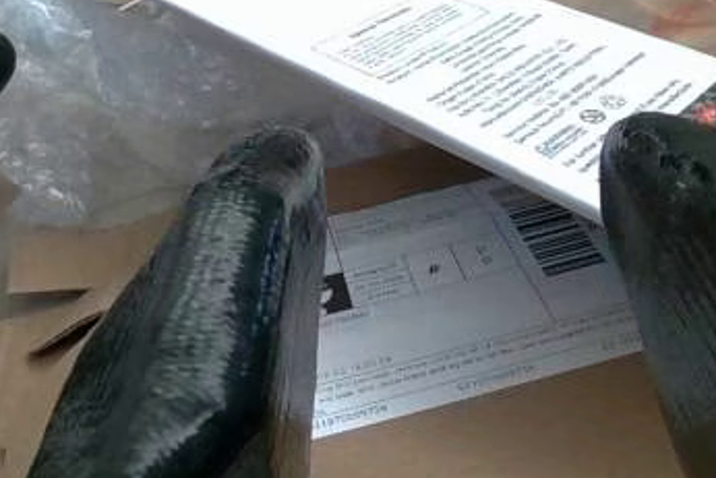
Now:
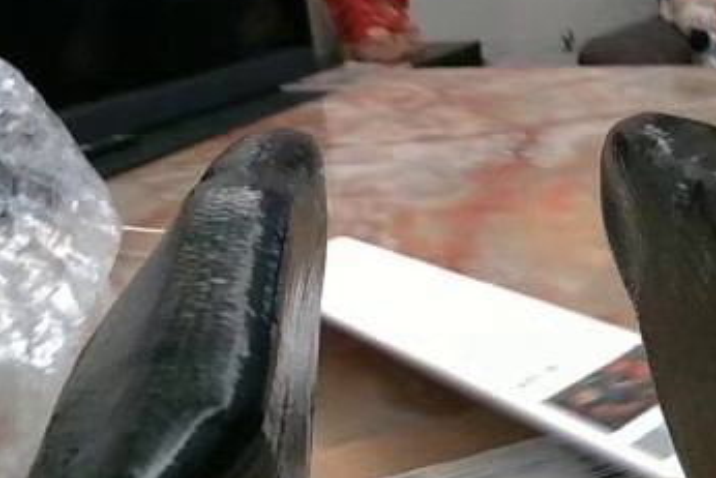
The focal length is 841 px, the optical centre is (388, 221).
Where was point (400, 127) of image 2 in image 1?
out of view
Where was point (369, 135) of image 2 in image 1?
out of view
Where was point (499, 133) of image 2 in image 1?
out of view
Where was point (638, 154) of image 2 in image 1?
on the gripper
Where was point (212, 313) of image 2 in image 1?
on the gripper
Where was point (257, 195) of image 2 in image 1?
on the gripper
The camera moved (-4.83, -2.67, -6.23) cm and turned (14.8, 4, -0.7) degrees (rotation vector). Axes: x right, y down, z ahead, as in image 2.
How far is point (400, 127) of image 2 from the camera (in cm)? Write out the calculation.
Same point in image 1: out of view, so can't triangulate
Estimated depth ≈ 82.1 cm
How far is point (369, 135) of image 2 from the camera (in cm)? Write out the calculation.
Same point in image 1: out of view, so can't triangulate
Estimated depth ≈ 81.0 cm
